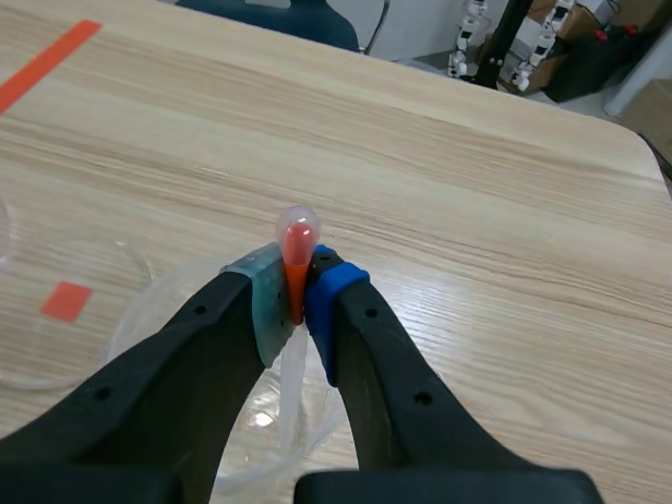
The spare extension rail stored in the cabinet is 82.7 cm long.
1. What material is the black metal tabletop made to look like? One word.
Wood
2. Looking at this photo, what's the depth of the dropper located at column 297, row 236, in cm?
Roughly 10.9 cm.
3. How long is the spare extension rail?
82.7 cm
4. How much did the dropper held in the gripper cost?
I can't tell its price from the photo.
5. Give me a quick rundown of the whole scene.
A black gripper with one teal and one blue fingertip pad is holding a clear dropper with some red-orange colour at its bulb end. Below it are clear round dishes on a light wood-look table with red tape marks. Part of a dark chair, cables and some boxes show in the background.
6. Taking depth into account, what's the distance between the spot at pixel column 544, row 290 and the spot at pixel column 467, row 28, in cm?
Roughly 151.4 cm.
